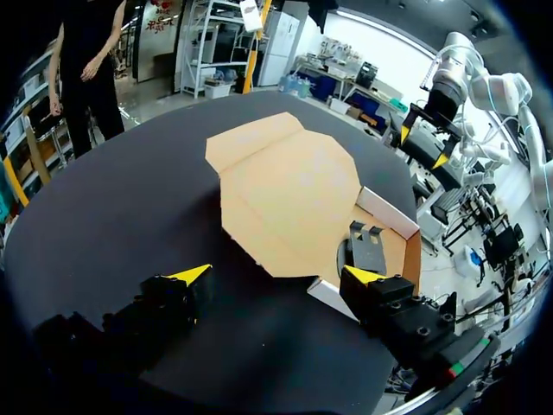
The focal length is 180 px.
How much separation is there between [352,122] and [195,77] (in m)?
3.071

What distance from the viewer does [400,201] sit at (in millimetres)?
366

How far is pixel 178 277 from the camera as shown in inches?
3.01

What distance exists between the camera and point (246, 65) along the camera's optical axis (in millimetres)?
2737

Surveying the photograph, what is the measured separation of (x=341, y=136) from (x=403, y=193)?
25.3cm

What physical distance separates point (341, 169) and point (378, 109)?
14.746ft

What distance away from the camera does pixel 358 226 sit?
0.240 m

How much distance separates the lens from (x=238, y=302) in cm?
16.4

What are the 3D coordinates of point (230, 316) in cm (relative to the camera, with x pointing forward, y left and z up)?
(15.1, 4.7, -11.3)

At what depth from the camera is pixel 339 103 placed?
134.26 inches

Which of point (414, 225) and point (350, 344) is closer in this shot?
point (350, 344)

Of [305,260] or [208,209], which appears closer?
[305,260]

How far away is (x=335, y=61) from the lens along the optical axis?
3.443 metres

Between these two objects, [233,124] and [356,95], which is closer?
[233,124]

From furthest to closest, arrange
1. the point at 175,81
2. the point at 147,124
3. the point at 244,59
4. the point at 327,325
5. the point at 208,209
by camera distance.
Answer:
the point at 244,59 > the point at 175,81 > the point at 147,124 > the point at 208,209 > the point at 327,325

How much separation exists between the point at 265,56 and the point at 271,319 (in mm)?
4179

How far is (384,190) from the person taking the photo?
0.372 metres

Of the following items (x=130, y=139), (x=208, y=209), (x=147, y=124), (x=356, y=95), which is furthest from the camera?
(x=356, y=95)

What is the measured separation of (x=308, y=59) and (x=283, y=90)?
134.6 centimetres

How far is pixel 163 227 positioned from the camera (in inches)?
7.65

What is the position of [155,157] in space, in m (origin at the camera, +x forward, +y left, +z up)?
(0.270, 0.223, 0.082)

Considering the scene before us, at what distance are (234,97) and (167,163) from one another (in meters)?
0.417

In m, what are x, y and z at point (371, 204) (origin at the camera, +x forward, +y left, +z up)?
(0.294, -0.165, -0.002)
